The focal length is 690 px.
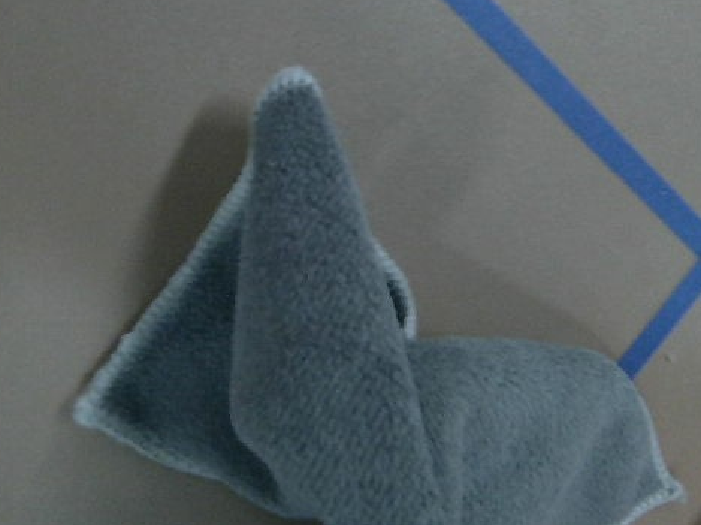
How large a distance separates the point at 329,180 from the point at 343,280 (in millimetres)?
25

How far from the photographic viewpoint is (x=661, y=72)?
21.6cm

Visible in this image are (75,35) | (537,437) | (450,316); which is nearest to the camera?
(75,35)

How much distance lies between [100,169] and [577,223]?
0.14 metres

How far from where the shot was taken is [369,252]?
6.58 inches

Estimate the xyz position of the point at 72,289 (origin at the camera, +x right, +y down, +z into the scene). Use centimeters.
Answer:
(-7.3, 0.7, 18.1)

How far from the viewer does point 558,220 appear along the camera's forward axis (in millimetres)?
218

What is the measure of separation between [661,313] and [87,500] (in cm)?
19.2

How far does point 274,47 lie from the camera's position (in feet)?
0.59

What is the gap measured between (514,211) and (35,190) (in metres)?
0.14

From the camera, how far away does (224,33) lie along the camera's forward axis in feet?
0.58

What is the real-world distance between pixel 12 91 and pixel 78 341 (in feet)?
0.22

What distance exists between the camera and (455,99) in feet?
0.65

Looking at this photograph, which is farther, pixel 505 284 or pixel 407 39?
pixel 505 284

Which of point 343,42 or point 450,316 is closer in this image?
point 343,42

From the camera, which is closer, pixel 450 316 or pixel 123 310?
pixel 123 310

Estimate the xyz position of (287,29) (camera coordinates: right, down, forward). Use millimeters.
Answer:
(-17, -62, 180)

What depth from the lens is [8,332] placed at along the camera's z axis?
0.18 m

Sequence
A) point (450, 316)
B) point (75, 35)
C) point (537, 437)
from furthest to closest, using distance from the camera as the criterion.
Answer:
point (450, 316) → point (537, 437) → point (75, 35)

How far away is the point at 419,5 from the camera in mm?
188

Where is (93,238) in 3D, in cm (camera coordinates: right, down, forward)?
(-6.7, -0.6, 17.9)

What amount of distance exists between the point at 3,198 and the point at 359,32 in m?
0.10

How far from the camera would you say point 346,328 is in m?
0.16
